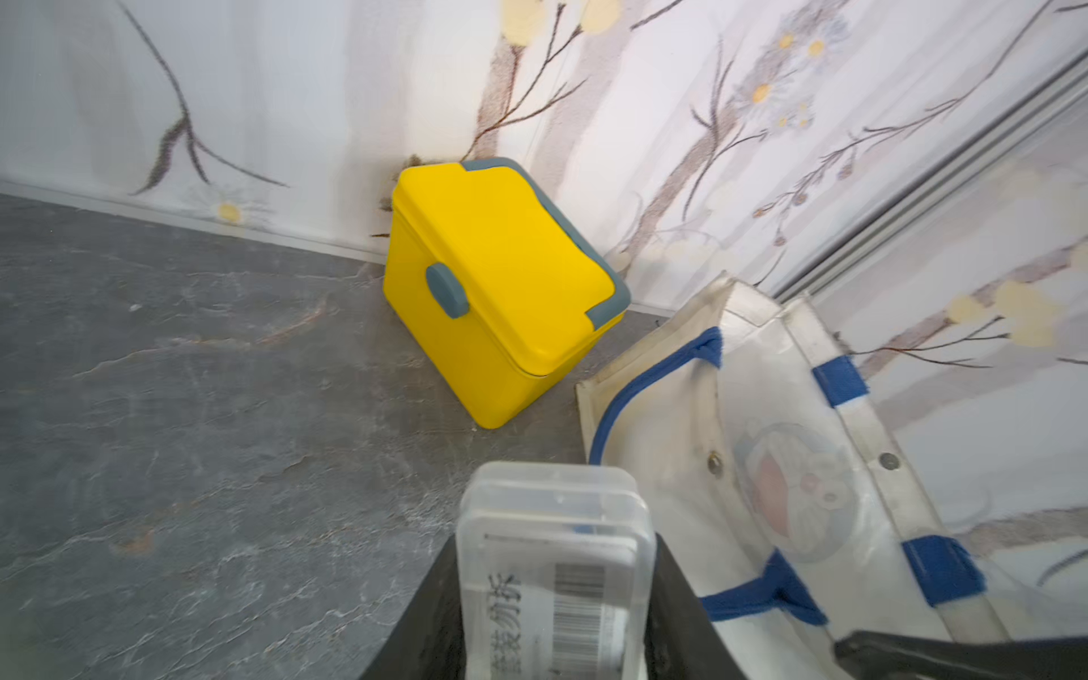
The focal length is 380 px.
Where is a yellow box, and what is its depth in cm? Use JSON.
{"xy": [504, 293], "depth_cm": 30.5}
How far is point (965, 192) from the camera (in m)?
0.547
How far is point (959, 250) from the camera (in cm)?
54.9
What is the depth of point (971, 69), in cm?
46.1
